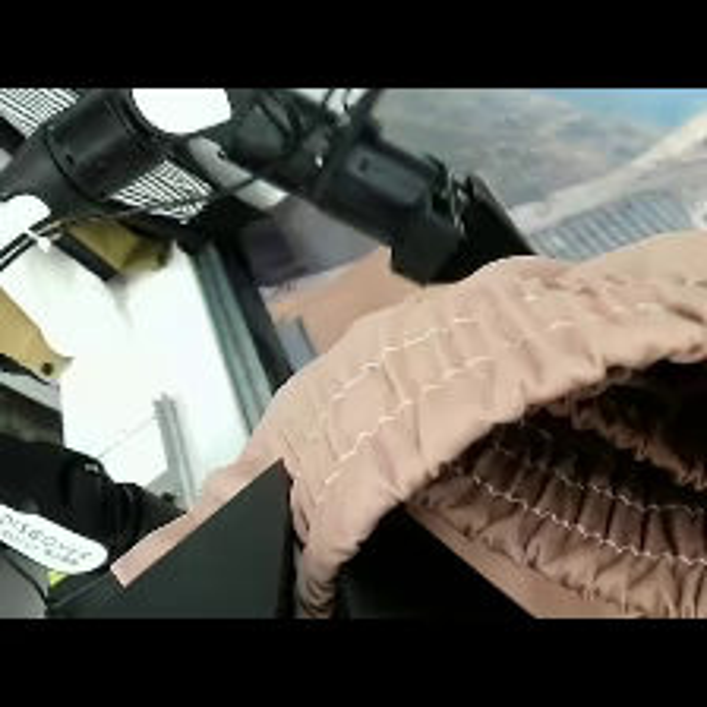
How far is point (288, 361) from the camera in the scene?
32.68 inches

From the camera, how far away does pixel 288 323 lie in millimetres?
864

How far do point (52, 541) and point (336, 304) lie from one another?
0.397 metres

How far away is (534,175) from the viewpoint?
765mm

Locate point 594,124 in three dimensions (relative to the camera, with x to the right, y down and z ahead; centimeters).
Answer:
(29.9, -27.8, 75.3)

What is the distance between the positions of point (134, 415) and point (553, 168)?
584mm

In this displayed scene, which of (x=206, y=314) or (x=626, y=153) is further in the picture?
(x=206, y=314)

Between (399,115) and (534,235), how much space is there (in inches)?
12.87

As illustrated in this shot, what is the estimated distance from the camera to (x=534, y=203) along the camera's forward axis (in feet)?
2.444

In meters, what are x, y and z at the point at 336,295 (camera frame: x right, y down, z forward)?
(0.034, -0.114, 0.842)

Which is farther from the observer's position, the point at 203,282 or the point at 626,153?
the point at 203,282

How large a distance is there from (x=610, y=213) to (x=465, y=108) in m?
0.283

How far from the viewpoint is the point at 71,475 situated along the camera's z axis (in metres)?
0.664

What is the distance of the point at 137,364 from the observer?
1.003 meters

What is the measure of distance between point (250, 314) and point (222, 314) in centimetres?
4.8

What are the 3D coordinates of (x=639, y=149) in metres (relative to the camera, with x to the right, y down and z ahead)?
(0.322, -0.235, 0.704)

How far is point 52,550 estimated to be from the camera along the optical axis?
0.673 m

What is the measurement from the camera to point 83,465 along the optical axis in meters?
0.677

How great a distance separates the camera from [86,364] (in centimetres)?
107.9

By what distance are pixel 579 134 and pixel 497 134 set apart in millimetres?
101
